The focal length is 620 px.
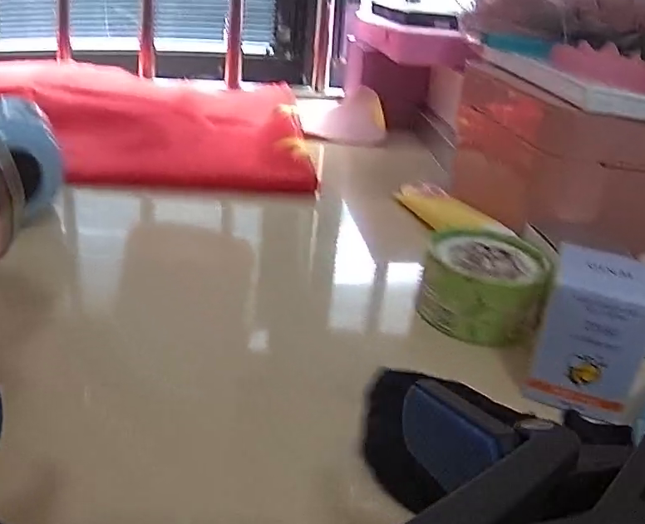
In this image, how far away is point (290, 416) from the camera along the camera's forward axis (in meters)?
0.28

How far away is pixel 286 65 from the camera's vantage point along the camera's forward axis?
3.127ft

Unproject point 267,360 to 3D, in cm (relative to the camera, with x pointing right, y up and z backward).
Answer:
(-2.8, -5.1, -31.8)

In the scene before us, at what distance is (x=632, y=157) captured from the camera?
39.4cm

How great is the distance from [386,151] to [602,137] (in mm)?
331

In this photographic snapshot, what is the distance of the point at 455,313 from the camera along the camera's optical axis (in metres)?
0.35

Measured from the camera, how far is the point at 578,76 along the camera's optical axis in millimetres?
408

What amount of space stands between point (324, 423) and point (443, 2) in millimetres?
725

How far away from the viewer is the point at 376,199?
0.55m

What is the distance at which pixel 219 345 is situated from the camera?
1.071 feet

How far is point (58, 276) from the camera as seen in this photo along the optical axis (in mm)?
364

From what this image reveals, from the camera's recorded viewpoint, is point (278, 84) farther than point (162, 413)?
Yes

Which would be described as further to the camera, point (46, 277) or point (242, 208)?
point (242, 208)

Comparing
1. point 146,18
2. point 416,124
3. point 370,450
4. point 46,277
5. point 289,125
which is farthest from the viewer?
point 146,18

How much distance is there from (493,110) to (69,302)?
34.7 cm

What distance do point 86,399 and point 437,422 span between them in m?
0.20

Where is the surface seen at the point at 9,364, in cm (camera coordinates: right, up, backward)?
(-15.6, -5.4, -28.0)

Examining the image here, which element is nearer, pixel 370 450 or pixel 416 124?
pixel 370 450

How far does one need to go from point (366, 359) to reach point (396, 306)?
65mm

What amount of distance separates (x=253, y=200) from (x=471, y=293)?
236 millimetres

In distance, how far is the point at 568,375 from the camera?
11.57 inches

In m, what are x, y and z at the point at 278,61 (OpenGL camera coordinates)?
(-0.063, 0.319, -0.950)

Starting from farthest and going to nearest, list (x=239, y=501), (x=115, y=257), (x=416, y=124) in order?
(x=416, y=124) > (x=115, y=257) > (x=239, y=501)
